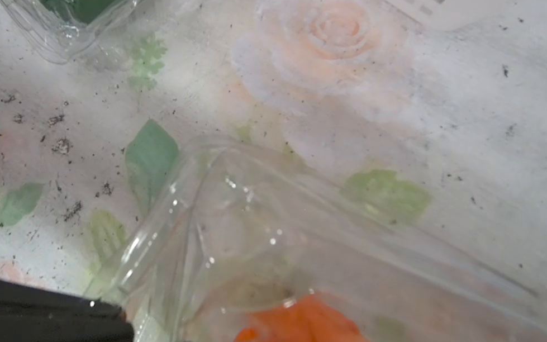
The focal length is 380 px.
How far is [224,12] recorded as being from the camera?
219 mm

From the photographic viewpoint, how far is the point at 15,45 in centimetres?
19.7

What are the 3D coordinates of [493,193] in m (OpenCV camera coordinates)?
(0.102, 0.009, 0.220)

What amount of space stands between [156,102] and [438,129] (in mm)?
149

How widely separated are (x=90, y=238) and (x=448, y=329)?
0.175 m

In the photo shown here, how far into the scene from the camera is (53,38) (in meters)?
0.195

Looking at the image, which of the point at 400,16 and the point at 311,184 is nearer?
the point at 311,184

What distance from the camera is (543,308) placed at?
0.696ft

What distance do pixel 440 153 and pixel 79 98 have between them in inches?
7.69

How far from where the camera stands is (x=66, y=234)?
7.19 inches

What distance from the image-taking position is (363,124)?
217 mm

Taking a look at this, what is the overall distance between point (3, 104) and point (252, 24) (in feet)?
0.510

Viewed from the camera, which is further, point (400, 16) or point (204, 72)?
point (400, 16)

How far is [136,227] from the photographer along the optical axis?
190mm

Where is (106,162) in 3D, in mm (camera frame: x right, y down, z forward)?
(-92, -4, 193)

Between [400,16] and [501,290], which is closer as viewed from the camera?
[501,290]

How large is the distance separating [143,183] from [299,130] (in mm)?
88

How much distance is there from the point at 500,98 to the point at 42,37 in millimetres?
253

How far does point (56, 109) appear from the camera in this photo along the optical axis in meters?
0.194

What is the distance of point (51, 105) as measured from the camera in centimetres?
19.4

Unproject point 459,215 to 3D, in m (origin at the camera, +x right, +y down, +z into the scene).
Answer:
(0.086, 0.019, 0.215)
